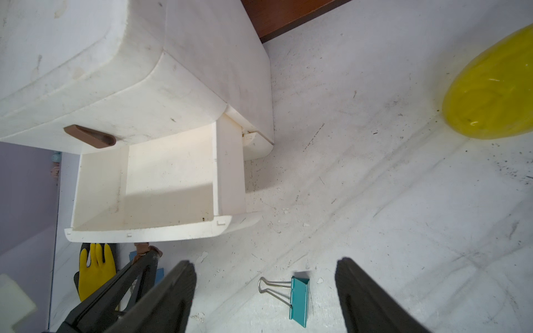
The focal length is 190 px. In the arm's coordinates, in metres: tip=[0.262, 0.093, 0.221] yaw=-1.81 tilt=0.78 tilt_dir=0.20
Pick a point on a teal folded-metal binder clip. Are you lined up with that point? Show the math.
Teal folded-metal binder clip: at (297, 303)
Spot straight below the gripper: (317, 230)
Gap right in the image ≈ -0.031 m
Gap up in the image ≈ -0.094 m
Image right, in the arm's axes = (cos(yaw), sin(yaw)) = (cos(-1.81), sin(-1.81)) = (-0.237, -0.972)
Image up, in the arm's axes = (-sin(yaw), cos(yaw)) = (0.972, -0.237)
Move = gap right × image right + gap up × image up = -0.031 × (-0.237, -0.972) + (-0.094) × (0.972, -0.237) = (-0.084, 0.052) m
Goal = tip + move = (0.262, 0.093) + (-0.084, 0.052) = (0.178, 0.145) m
Distance to move = √((-0.084)² + 0.052²) = 0.099 m
Lined up (within 0.02 m)? 0.099 ≥ 0.02, so no
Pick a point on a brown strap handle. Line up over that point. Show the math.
Brown strap handle: at (95, 138)
Spot straight below the gripper: (317, 230)
Gap right in the image ≈ -0.187 m
Gap up in the image ≈ 0.091 m
Image right, in the arm's axes = (cos(yaw), sin(yaw)) = (cos(-1.81), sin(-1.81)) = (-0.237, -0.972)
Image up, in the arm's axes = (-sin(yaw), cos(yaw)) = (0.972, -0.237)
Move = gap right × image right + gap up × image up = -0.187 × (-0.237, -0.972) + 0.091 × (0.972, -0.237) = (0.133, 0.160) m
Goal = tip + move = (0.262, 0.093) + (0.133, 0.160) = (0.395, 0.253) m
Distance to move = √(0.133² + 0.160²) = 0.208 m
Lined up before moving (within 0.02 m)? 0.208 ≥ 0.02, so no
